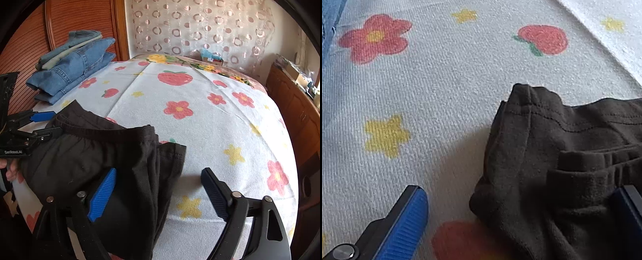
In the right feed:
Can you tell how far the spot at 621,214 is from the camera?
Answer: 9.8 centimetres
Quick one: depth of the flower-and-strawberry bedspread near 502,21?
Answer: 19.8 centimetres
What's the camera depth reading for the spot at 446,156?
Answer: 13.5 centimetres
